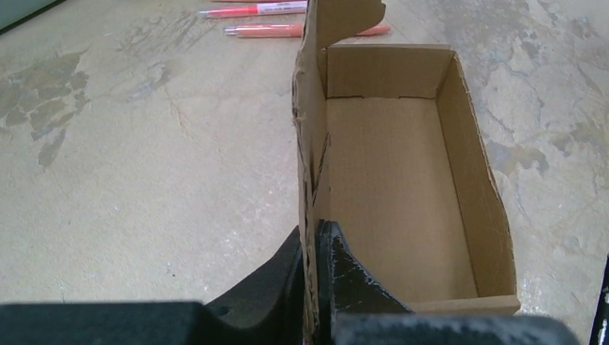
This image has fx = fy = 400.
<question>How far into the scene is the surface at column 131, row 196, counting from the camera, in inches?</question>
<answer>11.2 in</answer>
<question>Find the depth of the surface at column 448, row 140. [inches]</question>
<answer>11.1 in</answer>
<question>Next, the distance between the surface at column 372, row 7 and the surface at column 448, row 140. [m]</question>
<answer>0.108 m</answer>
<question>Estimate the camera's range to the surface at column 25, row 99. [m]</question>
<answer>0.334 m</answer>
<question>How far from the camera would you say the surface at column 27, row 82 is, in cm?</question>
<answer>34.4 cm</answer>
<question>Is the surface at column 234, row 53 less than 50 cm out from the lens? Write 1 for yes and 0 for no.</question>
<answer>1</answer>
